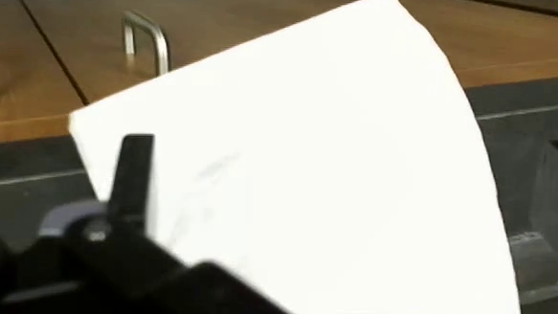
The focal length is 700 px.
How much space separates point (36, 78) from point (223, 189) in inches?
9.83

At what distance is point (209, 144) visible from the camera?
246 millimetres

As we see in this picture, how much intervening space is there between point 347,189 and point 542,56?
31.6cm

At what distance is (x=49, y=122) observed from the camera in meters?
0.364

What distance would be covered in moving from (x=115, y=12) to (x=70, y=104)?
0.341 m

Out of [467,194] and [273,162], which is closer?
[273,162]

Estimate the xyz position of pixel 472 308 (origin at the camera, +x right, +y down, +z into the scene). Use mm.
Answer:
(79, 62, 304)

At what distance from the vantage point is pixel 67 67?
1.556ft

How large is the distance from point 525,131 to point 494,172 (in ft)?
0.073

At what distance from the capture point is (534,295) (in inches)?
12.77

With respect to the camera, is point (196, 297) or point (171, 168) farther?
point (171, 168)

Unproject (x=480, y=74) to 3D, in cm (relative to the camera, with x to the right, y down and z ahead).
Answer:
(13.3, -5.6, 47.5)

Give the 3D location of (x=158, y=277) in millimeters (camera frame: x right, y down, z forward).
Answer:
(-17, 17, 98)

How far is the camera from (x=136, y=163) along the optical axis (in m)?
0.140

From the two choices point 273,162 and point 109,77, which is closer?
point 273,162

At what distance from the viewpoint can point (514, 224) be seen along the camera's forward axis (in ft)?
1.036

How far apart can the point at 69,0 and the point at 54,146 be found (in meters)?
0.603

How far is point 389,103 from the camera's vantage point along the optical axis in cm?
27.8

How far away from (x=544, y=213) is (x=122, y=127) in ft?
0.436

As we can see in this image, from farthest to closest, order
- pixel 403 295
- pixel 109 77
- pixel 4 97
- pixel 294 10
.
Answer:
1. pixel 294 10
2. pixel 109 77
3. pixel 4 97
4. pixel 403 295

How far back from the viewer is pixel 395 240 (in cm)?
28.4

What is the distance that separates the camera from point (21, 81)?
44.1 centimetres

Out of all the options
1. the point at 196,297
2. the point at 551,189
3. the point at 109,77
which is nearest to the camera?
the point at 196,297
